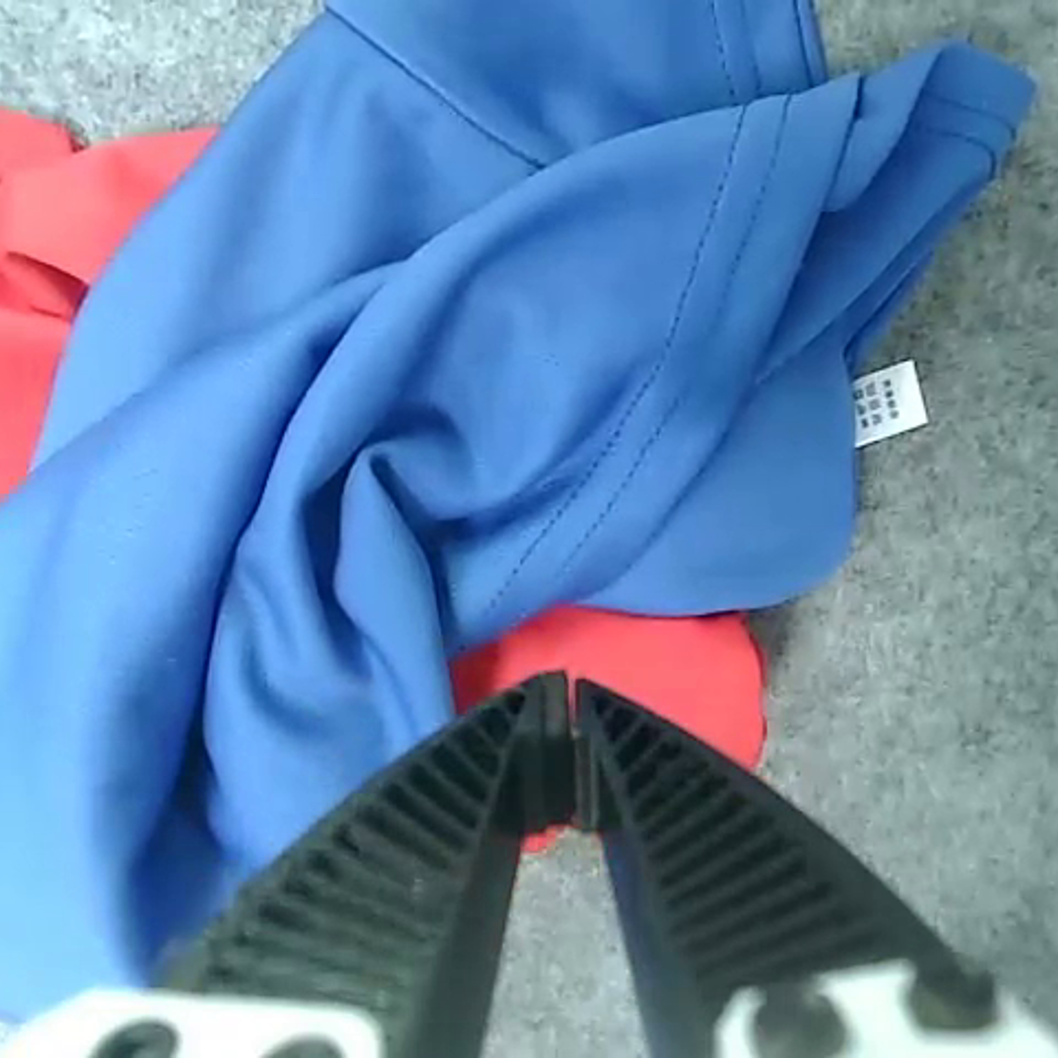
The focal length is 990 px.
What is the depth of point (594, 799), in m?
0.116
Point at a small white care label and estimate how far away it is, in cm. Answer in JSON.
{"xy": [887, 395], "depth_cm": 20.6}
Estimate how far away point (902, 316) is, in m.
0.219
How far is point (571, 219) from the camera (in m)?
0.170
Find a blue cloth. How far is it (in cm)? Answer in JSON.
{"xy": [490, 331], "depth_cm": 17.7}
